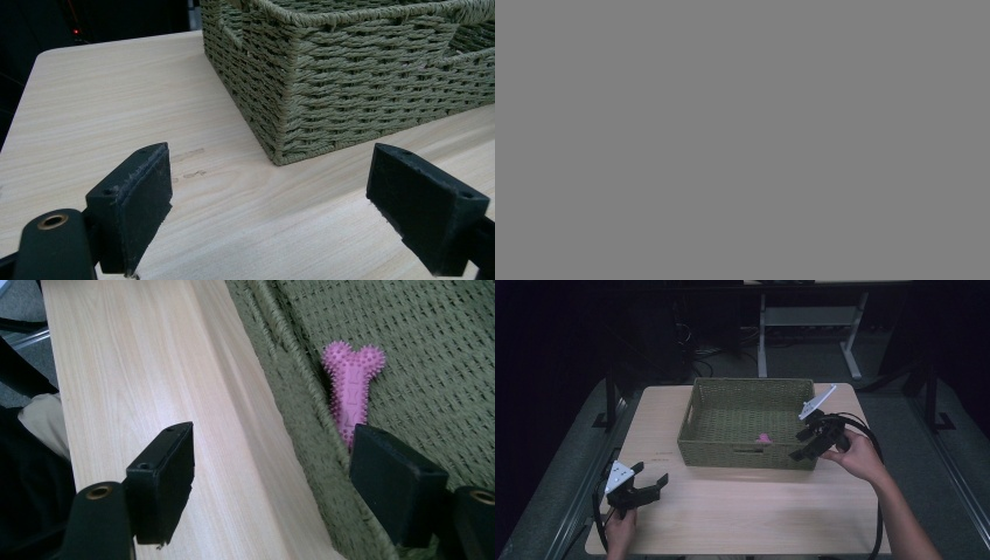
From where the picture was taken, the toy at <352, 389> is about 9.0 inches away.
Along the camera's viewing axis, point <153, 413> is 11.0 inches out.
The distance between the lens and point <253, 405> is 10.6 inches.
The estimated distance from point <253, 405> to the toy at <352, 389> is 3.8 inches.
